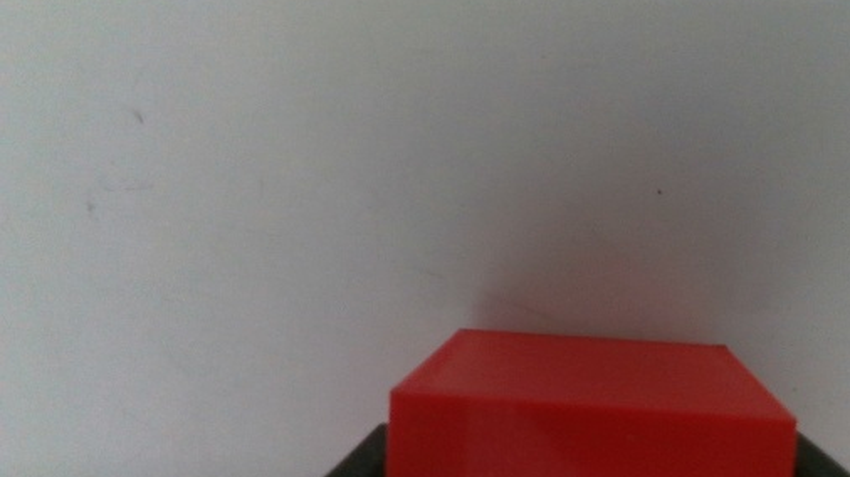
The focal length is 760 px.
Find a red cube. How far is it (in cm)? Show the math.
Position in the image: (588, 467)
Endpoints: (387, 456), (793, 456)
Apparent size = 793 - 387 = 406 px
True size ≈ 5.1 cm
Distance = focal length × true size / apparent size = 760 × 5.1 / 406 = 9.5 cm
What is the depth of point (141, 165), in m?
0.138
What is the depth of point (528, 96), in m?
0.133
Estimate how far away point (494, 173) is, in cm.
13.6
